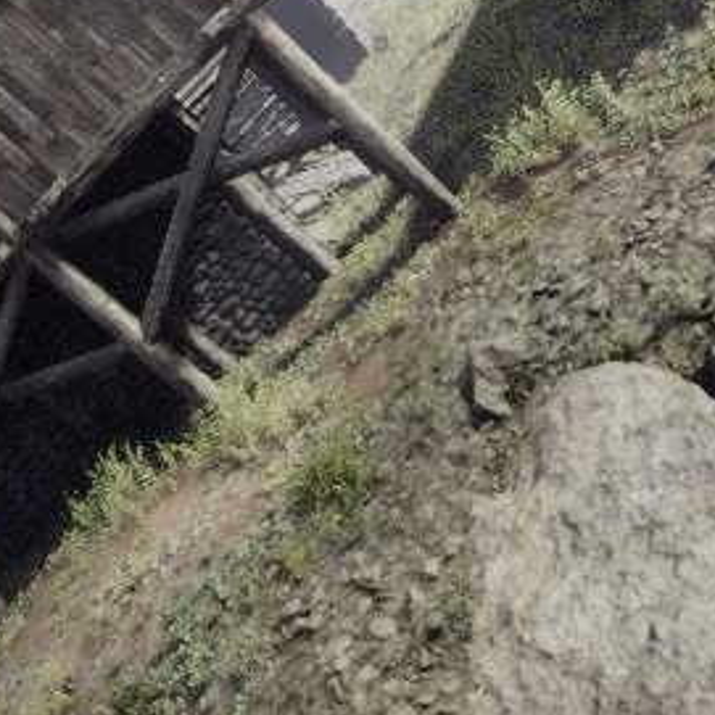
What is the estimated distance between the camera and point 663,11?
12.2m

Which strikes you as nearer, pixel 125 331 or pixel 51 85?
pixel 51 85

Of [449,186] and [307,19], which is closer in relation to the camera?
[449,186]

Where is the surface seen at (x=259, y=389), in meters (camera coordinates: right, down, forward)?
(-1.57, 0.43, 13.64)

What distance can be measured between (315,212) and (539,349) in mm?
9179

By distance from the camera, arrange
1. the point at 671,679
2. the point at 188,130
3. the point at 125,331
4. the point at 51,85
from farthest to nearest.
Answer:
the point at 188,130 > the point at 125,331 > the point at 51,85 > the point at 671,679

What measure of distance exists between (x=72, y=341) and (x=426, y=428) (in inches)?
303

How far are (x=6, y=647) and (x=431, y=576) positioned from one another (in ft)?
26.3

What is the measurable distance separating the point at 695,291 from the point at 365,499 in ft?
13.1

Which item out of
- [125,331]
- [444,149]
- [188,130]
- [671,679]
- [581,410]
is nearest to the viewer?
[671,679]

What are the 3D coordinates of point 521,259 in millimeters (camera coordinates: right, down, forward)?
(2059, -1283, 10610)

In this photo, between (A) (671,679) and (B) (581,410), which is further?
(B) (581,410)

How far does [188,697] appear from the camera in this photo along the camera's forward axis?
8.41 m

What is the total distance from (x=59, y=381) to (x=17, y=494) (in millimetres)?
3686

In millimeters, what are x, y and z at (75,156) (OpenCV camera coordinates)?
(-4040, -2908, 11746)

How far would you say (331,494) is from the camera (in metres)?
9.54

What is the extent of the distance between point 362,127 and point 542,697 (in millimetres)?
8523

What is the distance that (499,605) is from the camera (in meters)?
7.08

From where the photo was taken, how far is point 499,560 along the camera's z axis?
7.40 meters

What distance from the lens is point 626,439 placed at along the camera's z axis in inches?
281

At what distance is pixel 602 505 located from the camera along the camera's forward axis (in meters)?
6.96

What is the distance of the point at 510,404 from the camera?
9076 millimetres

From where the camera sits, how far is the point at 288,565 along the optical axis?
8764 mm
